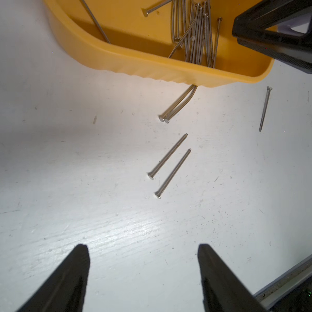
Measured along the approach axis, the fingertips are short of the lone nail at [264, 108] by 24 cm.
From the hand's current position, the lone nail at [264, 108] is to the right.
